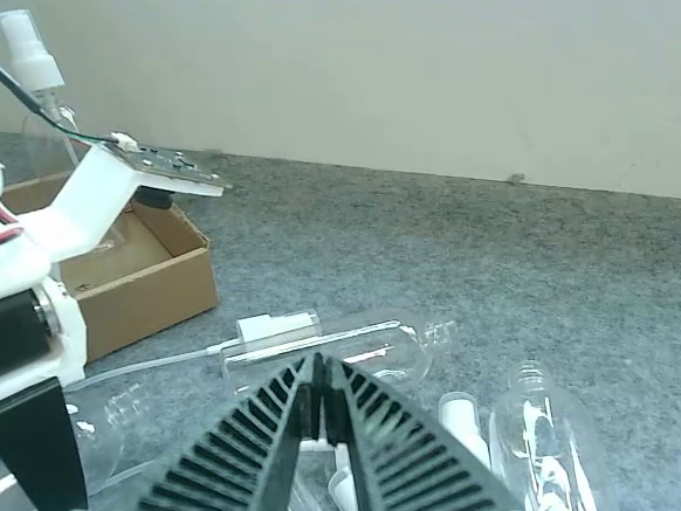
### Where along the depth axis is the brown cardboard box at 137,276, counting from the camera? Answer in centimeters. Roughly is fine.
Estimated at 27 centimeters.

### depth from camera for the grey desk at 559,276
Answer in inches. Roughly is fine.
It's roughly 13 inches from the lens.

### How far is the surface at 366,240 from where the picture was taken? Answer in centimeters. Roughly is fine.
37 centimeters from the camera.

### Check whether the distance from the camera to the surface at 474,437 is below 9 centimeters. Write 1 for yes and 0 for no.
0

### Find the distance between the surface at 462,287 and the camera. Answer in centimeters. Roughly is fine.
Estimated at 32 centimeters.

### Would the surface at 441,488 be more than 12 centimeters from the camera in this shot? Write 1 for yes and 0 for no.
0

